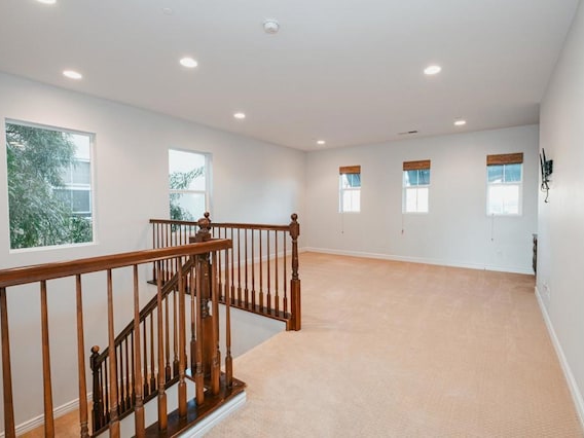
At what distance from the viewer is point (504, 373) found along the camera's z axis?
221 centimetres

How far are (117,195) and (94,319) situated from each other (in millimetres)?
1615

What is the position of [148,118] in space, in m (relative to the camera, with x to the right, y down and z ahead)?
(-2.11, -1.48, 4.59)

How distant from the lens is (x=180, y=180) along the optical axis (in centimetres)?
515

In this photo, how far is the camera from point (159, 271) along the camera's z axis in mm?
1525

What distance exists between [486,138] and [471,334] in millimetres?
4077

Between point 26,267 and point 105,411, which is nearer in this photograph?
point 26,267

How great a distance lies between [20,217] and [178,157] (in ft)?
7.31

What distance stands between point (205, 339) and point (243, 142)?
481 cm

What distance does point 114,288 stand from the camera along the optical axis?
4.19 meters

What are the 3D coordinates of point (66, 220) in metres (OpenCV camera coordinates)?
(-2.76, 0.02, 3.85)

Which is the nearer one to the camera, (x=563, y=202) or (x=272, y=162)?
(x=563, y=202)

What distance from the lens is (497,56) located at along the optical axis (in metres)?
2.79

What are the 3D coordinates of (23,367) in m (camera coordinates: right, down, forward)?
(-2.90, 1.61, 3.42)

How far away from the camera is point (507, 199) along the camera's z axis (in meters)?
5.32

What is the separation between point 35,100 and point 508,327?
18.5ft

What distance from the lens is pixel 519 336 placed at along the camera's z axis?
9.18ft

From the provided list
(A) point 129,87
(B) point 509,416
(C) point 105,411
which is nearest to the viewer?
(B) point 509,416

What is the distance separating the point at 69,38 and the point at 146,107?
6.06 feet

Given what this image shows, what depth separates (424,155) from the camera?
241 inches

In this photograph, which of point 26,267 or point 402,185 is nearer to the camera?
point 26,267

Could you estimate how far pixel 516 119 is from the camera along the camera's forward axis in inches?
187

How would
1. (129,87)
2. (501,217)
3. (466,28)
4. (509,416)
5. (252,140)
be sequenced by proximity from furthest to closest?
(252,140), (501,217), (129,87), (466,28), (509,416)
